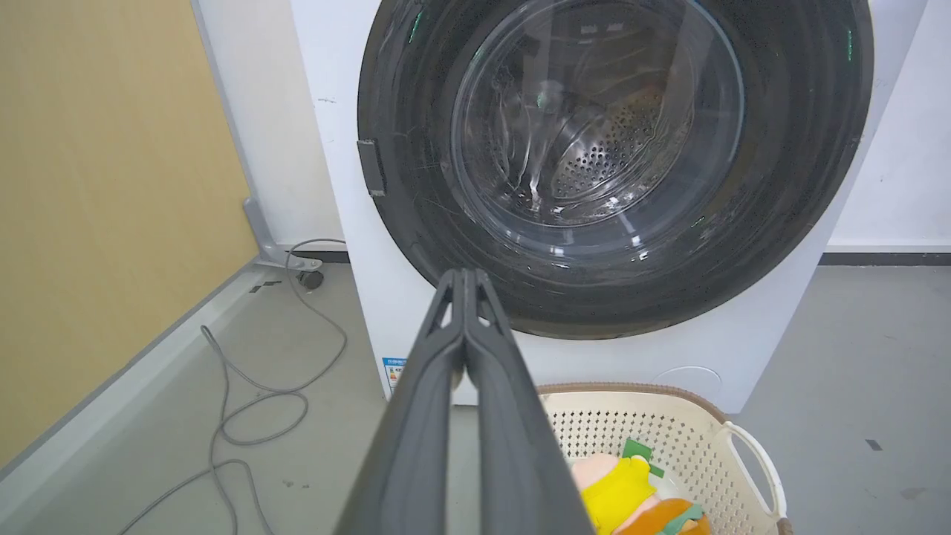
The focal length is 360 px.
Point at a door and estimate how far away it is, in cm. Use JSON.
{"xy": [415, 185], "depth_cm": 41.4}
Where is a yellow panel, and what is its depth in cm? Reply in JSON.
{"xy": [111, 185], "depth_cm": 66.8}
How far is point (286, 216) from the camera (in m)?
1.091
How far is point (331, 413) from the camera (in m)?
0.681
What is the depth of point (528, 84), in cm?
41.0
